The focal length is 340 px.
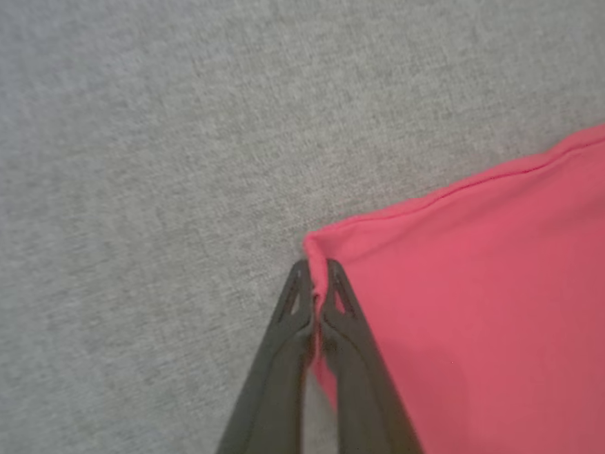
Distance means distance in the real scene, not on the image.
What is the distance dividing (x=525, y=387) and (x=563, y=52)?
0.123m

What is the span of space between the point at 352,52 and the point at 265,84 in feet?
0.099

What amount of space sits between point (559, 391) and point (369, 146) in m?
0.109

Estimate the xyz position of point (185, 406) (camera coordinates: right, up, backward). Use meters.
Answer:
(-0.034, -0.053, -0.098)

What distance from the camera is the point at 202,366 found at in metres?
0.099

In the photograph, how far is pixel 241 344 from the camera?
10.0 cm

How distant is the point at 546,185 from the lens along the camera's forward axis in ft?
0.372

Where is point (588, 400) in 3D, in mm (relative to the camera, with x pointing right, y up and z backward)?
(103, -63, -111)

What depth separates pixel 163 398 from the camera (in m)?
0.097

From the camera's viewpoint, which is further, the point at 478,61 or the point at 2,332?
the point at 478,61

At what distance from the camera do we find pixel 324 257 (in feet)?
0.338

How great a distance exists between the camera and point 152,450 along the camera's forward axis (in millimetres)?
96

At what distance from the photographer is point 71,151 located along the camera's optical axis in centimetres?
9.7

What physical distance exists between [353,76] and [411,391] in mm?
102

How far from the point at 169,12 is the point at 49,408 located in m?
0.120

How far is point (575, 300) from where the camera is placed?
0.370 ft

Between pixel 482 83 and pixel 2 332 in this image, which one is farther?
pixel 482 83

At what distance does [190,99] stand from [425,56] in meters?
0.078

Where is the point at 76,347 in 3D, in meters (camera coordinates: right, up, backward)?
(-0.064, -0.034, -0.094)

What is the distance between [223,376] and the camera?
0.099m
